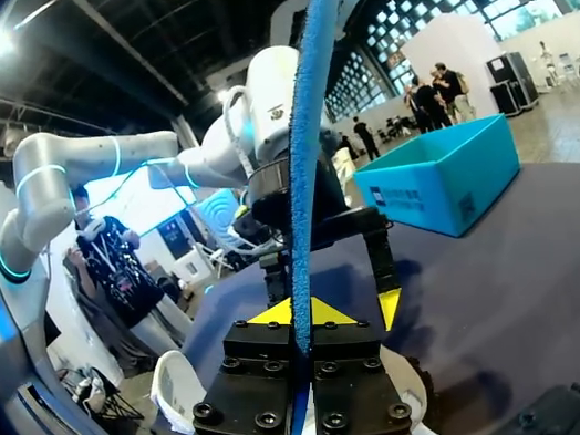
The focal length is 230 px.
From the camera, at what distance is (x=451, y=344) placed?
177 mm

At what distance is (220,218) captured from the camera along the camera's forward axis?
3191 mm

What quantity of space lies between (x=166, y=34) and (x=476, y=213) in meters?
5.464

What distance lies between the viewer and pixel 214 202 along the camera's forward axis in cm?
318.8

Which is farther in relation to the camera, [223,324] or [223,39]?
[223,39]

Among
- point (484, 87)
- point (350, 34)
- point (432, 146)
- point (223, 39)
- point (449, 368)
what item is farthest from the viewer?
point (350, 34)

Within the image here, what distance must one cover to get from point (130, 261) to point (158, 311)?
37.0cm

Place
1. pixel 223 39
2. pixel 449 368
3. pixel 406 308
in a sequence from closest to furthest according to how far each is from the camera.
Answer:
pixel 449 368, pixel 406 308, pixel 223 39

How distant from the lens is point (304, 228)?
0.075m

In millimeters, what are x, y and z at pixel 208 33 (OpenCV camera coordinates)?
(-1882, -4037, 3737)

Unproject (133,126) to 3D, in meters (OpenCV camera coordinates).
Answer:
(-4.169, -2.345, 4.788)

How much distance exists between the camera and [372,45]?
5408 millimetres

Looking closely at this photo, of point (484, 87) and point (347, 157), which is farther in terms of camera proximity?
point (484, 87)

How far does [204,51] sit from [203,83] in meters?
1.207

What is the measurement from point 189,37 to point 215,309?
544.2 centimetres

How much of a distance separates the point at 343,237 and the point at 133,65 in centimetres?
557.3

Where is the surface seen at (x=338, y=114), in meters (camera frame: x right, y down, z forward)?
(1.580, -3.448, 7.144)

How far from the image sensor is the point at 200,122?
611.9cm

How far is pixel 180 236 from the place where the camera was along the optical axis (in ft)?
14.718

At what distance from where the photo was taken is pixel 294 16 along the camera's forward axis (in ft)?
13.823

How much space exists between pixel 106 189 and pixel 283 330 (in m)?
2.052

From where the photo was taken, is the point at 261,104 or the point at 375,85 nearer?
the point at 261,104

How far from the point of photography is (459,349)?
16.4 cm
